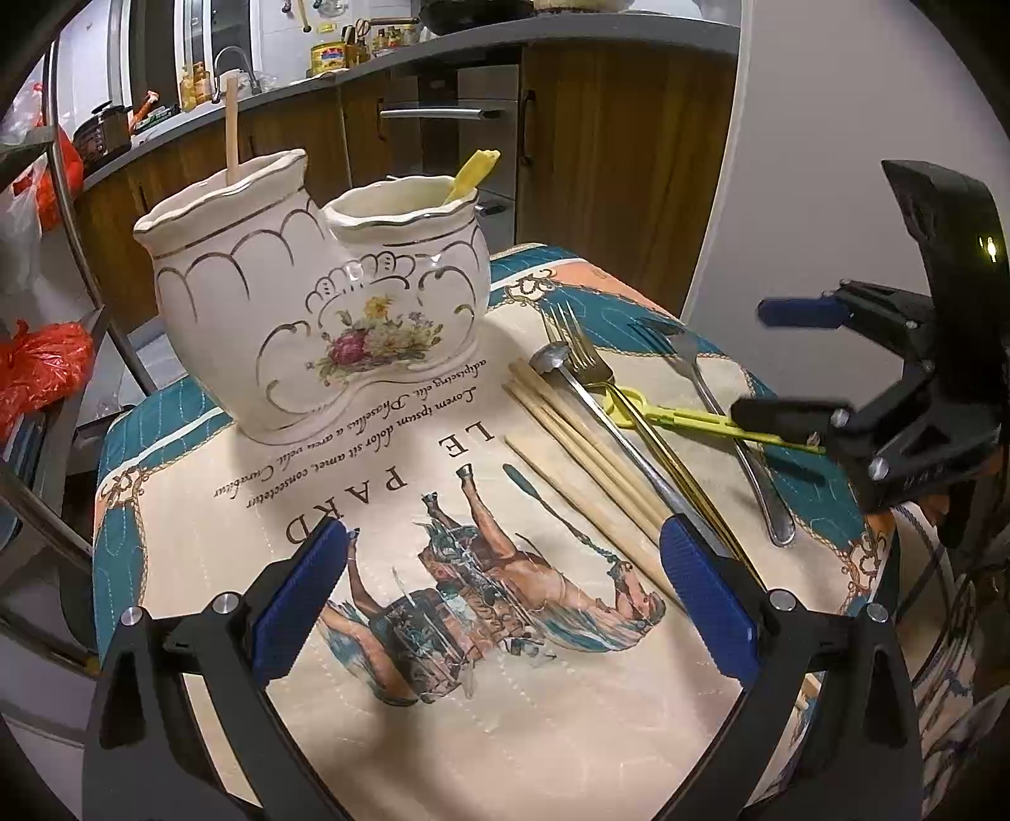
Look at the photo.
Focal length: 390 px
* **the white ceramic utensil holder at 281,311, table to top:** 5 inches
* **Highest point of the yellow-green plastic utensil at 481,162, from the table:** 5 inches
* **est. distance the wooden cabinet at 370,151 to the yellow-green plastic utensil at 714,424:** 54 inches
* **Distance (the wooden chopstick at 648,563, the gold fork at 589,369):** 5 inches
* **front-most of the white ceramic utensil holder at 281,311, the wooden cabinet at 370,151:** The white ceramic utensil holder
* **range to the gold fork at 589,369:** 9 inches
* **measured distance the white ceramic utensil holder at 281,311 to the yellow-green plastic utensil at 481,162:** 4 inches
